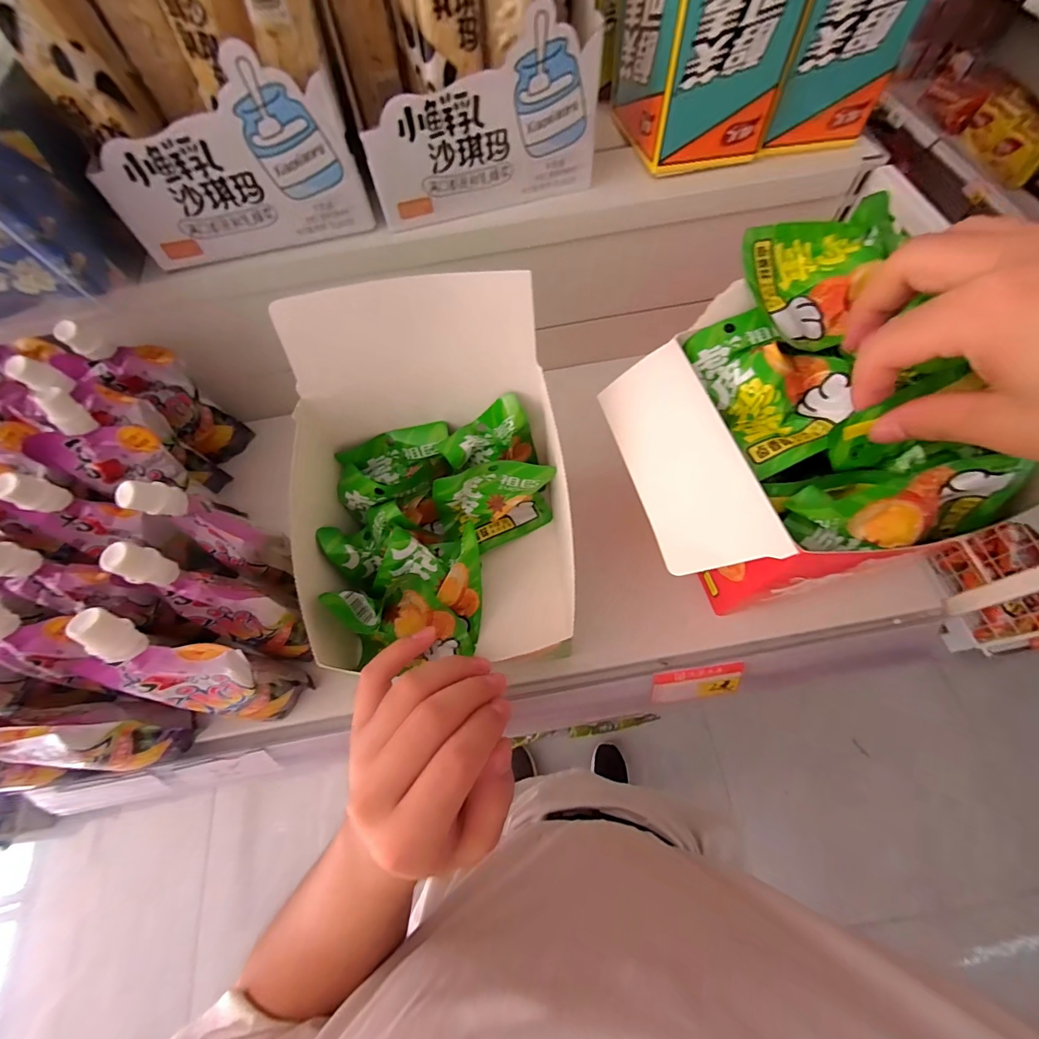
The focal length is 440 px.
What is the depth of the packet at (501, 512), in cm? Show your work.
Edges: (435, 506), (550, 506)
True size: about 9.0 cm
Apparent size = 550 - 435 = 115 px
Distance = focal length * true size / apparent size = 440 * 9.0 / 115 = 34.4 cm
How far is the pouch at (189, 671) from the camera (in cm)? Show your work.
Edges: (65, 635), (297, 701)
True size: about 14.2 cm
Apparent size = sqrt((297 - 65)^2 + (701 - 635)^2) = 241 px
Distance = focal length * true size / apparent size = 440 * 14.2 / 241 = 25.9 cm
